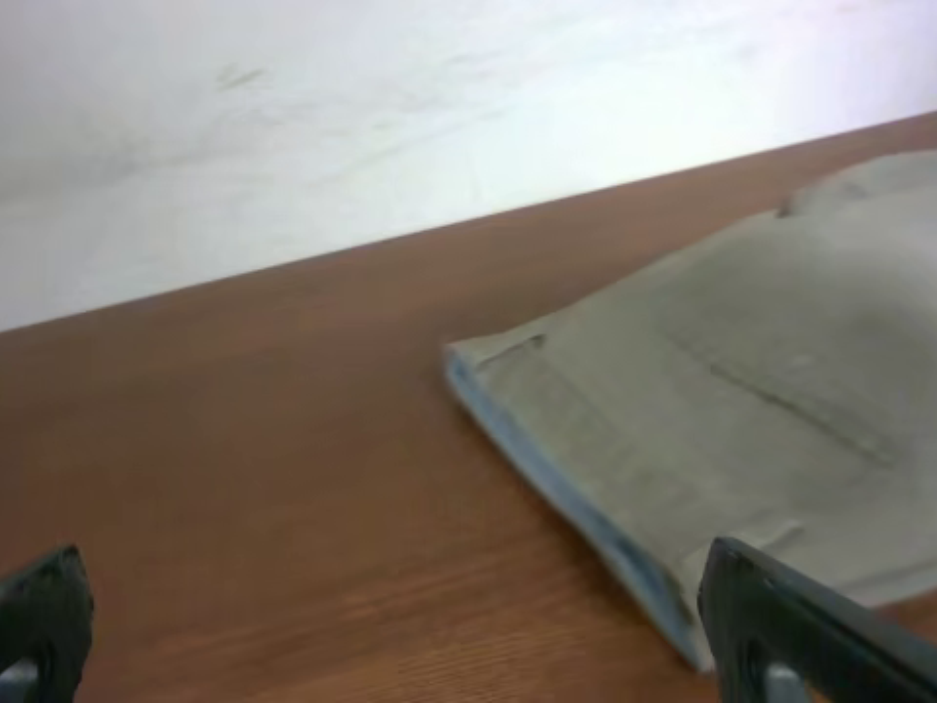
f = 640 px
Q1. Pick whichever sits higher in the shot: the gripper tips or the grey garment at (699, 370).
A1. The grey garment at (699, 370) is higher in the shot.

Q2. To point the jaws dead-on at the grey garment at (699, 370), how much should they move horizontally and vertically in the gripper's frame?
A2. You'd move 16.6 cm right and 9.0 cm down.

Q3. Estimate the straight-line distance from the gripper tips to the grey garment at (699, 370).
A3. About 30.5 cm straight-line.

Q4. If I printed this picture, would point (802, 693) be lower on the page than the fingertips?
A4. Yes.

